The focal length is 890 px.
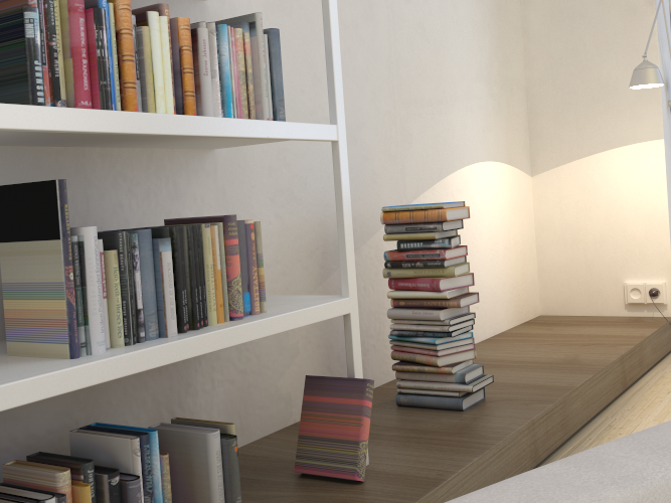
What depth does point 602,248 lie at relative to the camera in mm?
4896

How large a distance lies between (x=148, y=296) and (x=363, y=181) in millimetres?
1704

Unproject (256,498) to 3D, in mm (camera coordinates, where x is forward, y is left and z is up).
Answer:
(2246, 200, -617)

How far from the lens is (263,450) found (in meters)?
2.68

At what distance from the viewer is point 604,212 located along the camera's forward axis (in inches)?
192

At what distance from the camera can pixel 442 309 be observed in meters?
3.03

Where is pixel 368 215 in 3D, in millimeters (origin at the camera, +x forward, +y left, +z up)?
(3450, -127, 138)

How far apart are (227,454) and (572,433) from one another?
5.24ft

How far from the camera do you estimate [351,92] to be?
3.37m

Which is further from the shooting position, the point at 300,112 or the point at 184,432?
the point at 300,112

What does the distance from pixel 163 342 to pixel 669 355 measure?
11.3 feet

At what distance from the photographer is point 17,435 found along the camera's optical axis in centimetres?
202

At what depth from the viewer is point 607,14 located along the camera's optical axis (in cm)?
477

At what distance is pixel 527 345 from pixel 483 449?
1.68 metres

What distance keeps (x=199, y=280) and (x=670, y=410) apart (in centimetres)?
226

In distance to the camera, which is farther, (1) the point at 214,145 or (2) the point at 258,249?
(1) the point at 214,145

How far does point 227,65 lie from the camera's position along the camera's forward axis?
2.07m

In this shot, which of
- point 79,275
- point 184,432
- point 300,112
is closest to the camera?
point 79,275

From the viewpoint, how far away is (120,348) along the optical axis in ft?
5.76

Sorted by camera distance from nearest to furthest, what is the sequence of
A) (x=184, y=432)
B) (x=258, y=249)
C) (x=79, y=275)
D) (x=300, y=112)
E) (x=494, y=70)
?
(x=79, y=275) < (x=184, y=432) < (x=258, y=249) < (x=300, y=112) < (x=494, y=70)

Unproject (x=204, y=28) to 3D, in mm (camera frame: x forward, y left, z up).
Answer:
(1982, 295, 502)

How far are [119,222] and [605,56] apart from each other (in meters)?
3.33

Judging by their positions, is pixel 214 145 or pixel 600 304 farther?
pixel 600 304
